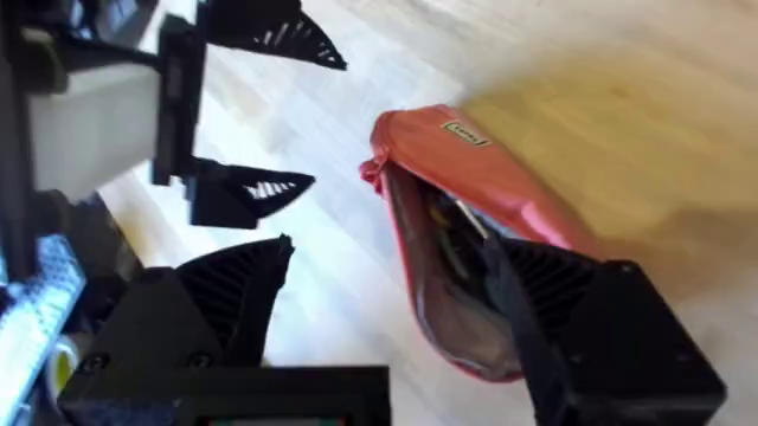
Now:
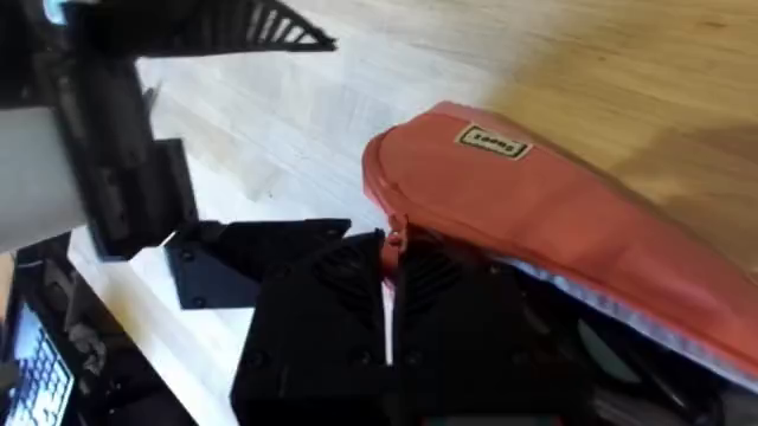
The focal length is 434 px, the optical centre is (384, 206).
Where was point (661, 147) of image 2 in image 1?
[571, 168]
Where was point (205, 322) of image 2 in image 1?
[203, 242]
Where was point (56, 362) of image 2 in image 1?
[69, 262]
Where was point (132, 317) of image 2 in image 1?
[140, 235]
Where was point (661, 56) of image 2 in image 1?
[583, 106]
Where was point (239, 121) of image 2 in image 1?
[270, 86]
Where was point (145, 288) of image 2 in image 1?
[157, 209]
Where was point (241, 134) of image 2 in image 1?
[269, 97]
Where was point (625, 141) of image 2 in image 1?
[549, 160]
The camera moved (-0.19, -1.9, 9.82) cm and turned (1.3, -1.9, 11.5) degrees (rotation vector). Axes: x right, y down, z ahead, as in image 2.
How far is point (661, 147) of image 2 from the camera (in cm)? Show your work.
Match in image 1: (571, 168)
Lens distortion: small
With the camera's turn undone = (571, 168) rotated by (-1.3, 1.9, -11.5) degrees = (577, 139)
Parallax in x = 577 - 661 = -84 px
Pixels from centre = 577 - 384 = 193 px
Depth = (focal length * move right - pixels from centre * move ahead) / parallax = (434 * (-0.19) - 193 * 9.82) / (-84) = (-82.46 - 1895.26) / (-84) = -1977.72 / (-84) = 23.5 cm
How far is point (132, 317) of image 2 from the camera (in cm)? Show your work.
Match in image 1: (140, 235)
Lens distortion: small
With the camera's turn undone = (140, 235) rotated by (-1.3, 1.9, -11.5) degrees = (169, 290)
Parallax in x = 169 - 132 = 37 px
Pixels from centre = 169 - 384 = -215 px
Depth = (focal length * move right - pixels from centre * move ahead) / parallax = (434 * (-0.19) - (-215) * 9.82) / 37 = (-82.46 - (-2111.3)) / 37 = 2028.84 / 37 = 54.8 cm
